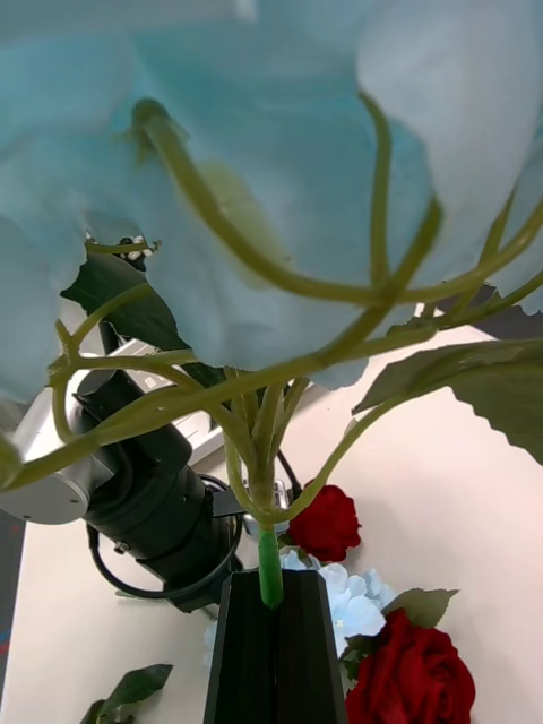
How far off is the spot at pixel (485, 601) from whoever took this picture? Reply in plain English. The depth is 35.8 cm.
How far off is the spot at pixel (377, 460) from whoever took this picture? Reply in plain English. The depth is 50.6 cm.
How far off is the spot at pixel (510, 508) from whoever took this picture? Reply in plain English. The depth is 40.2 cm.
